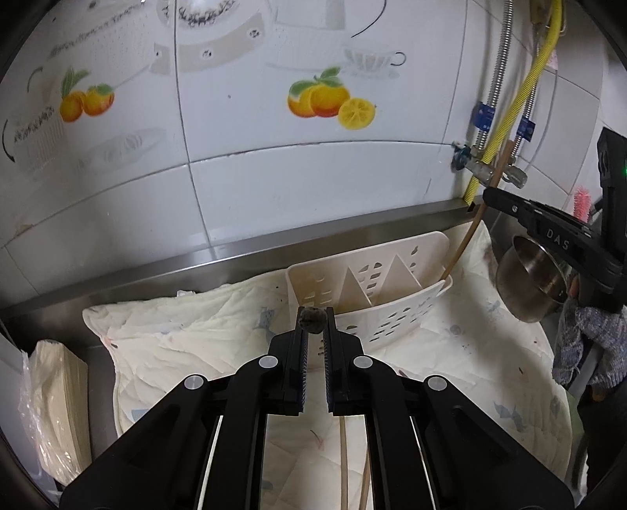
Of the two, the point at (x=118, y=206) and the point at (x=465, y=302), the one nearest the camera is the point at (x=118, y=206).
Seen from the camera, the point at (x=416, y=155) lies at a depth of 0.30 m.
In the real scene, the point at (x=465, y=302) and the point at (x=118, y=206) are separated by 0.52 m, point to point.
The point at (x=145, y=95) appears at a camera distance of 0.13 m.
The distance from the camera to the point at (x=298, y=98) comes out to 0.19 m.
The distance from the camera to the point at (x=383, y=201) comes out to 0.33 m.
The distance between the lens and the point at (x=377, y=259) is 0.26 m.
